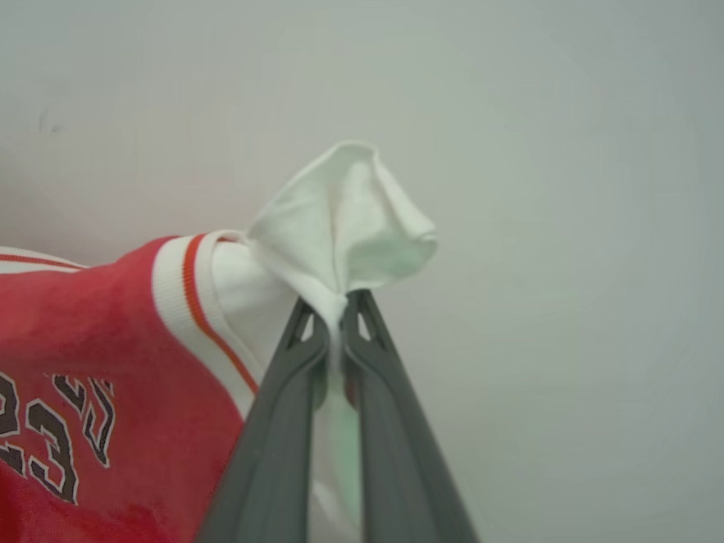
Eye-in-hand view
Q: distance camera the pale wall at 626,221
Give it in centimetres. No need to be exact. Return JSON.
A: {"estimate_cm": 21}
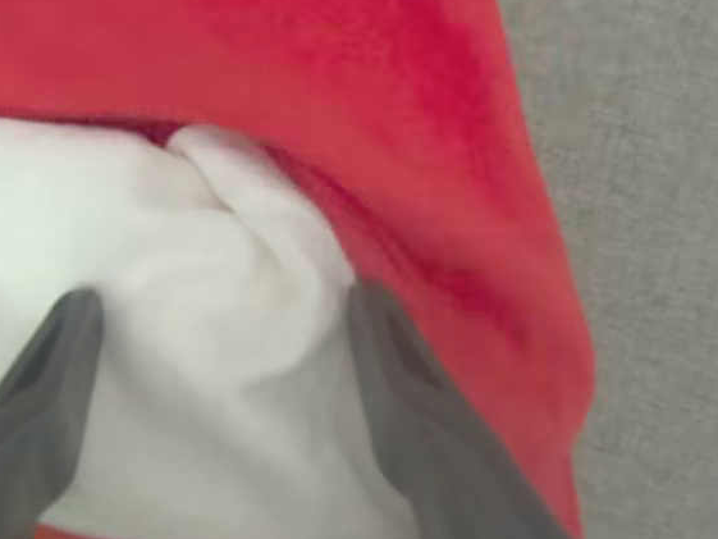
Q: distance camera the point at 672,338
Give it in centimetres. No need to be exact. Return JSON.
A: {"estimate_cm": 16}
